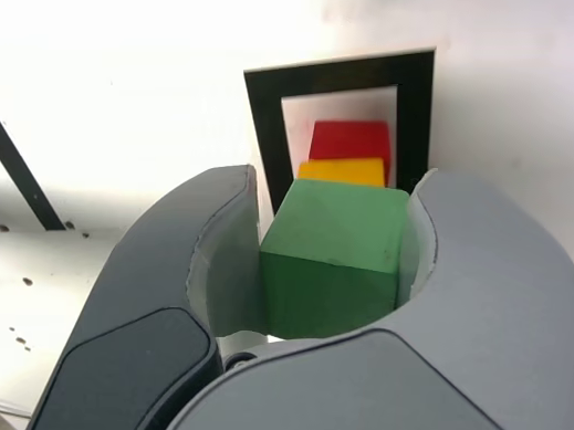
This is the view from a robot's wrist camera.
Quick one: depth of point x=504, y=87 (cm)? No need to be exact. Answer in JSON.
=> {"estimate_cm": 22}
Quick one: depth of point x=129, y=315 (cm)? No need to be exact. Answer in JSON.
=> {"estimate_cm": 7}
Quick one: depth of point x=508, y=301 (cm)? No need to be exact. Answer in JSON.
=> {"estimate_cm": 7}
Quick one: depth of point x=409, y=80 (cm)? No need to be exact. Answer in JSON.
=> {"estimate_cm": 22}
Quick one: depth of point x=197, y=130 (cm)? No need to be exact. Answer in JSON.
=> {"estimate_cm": 26}
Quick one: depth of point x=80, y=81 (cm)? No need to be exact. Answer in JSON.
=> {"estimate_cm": 25}
